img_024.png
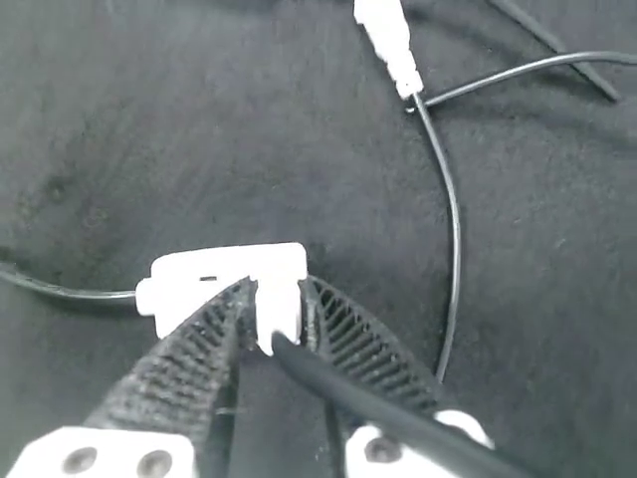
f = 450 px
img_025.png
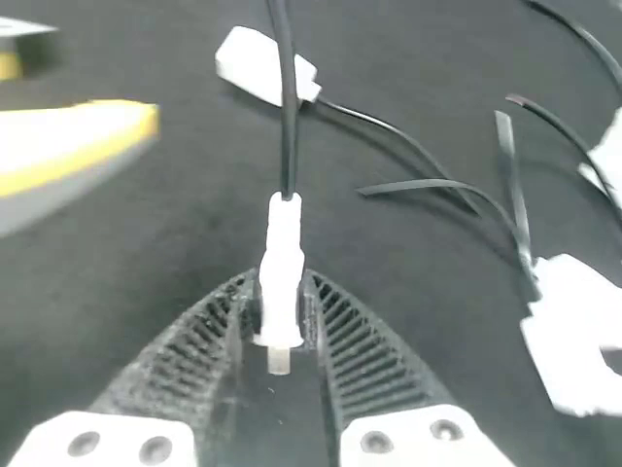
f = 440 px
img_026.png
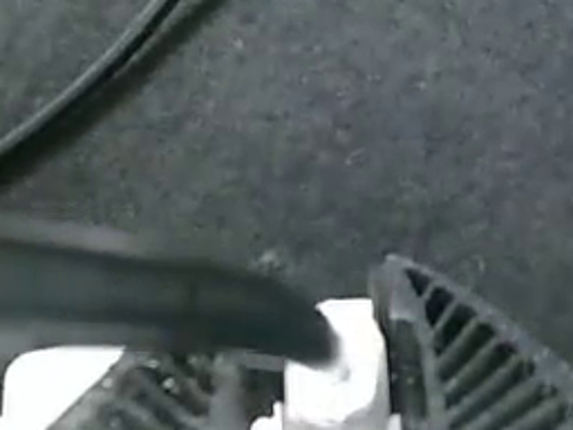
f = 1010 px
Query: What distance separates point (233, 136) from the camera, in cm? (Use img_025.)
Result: 28.2 cm.
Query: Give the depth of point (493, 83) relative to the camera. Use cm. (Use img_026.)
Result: 16.9 cm.
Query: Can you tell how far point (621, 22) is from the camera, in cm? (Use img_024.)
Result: 16.3 cm.
